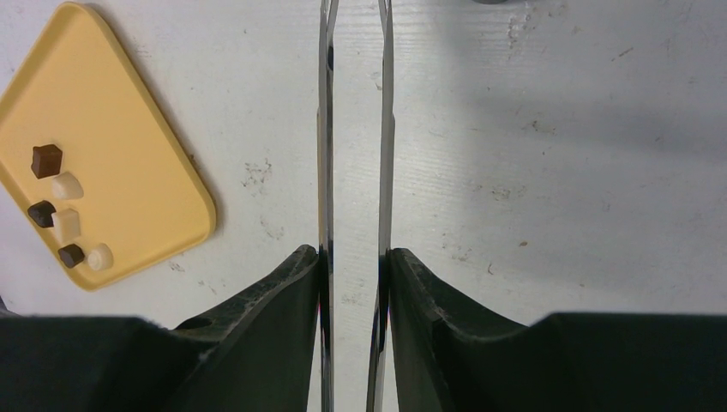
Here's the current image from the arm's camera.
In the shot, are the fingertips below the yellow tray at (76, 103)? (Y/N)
Y
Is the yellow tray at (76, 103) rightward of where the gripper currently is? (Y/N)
N
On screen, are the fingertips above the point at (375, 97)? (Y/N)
N
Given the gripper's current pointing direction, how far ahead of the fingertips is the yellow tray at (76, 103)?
approximately 21.9 centimeters
